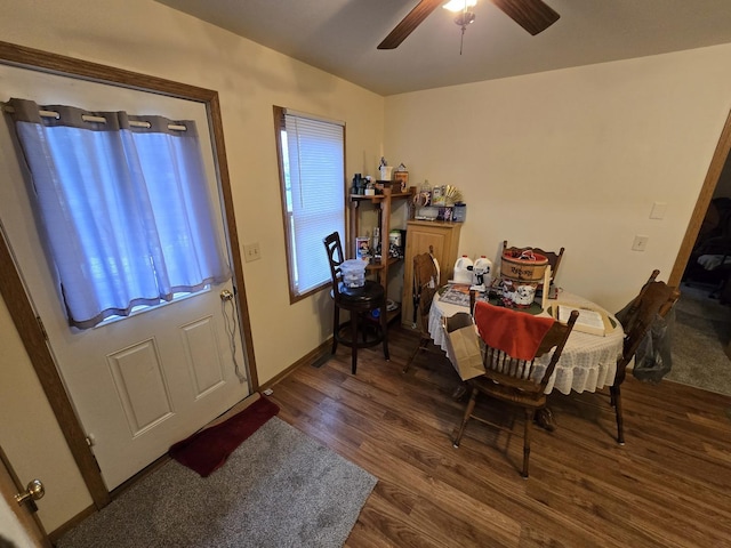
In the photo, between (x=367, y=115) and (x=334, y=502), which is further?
(x=367, y=115)

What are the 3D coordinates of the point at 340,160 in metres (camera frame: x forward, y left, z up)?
(2.52, 0.22, 1.00)

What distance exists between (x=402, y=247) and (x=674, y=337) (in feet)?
9.30

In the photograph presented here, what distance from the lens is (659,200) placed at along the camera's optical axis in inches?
80.5

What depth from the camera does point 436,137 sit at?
108 inches

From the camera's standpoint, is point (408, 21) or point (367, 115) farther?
point (367, 115)

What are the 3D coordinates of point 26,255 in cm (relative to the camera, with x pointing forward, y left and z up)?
(111, 131, 7)

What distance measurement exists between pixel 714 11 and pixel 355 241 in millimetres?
2478

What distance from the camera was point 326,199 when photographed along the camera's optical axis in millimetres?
2459

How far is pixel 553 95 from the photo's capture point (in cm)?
220

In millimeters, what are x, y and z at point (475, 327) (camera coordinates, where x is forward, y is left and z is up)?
(1540, -592, -285)

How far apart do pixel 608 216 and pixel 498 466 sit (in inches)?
78.2

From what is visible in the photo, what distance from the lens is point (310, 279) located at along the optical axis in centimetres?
250

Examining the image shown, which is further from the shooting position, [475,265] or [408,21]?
[475,265]

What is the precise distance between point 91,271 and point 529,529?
7.63 ft

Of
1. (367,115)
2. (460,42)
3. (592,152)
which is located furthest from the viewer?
(367,115)

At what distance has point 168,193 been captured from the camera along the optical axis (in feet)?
4.81

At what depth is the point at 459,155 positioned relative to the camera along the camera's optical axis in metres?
2.68

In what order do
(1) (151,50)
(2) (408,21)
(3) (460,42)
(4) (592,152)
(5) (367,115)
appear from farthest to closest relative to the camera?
(5) (367,115), (4) (592,152), (3) (460,42), (1) (151,50), (2) (408,21)

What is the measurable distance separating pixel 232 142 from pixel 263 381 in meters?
1.72

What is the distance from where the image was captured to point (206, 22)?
149 cm

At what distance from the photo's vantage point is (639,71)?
6.32 feet

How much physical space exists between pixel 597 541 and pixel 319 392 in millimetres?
1726
